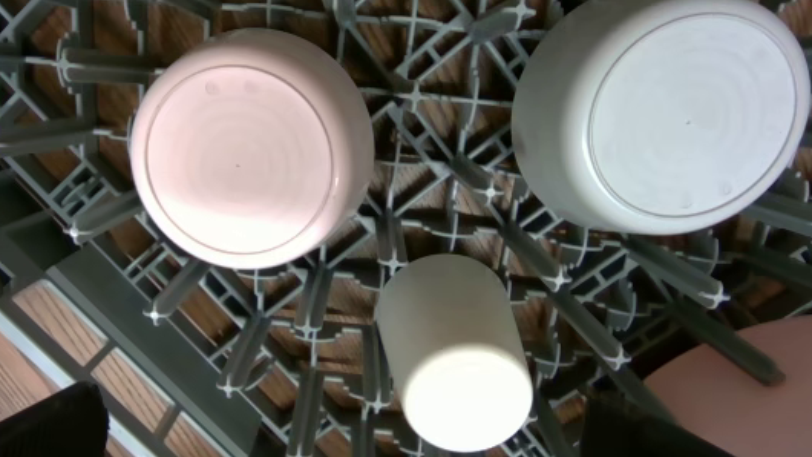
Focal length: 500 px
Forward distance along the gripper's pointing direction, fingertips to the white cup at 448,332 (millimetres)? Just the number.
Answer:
105
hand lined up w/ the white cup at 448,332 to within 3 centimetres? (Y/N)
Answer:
N
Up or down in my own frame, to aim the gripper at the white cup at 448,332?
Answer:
down
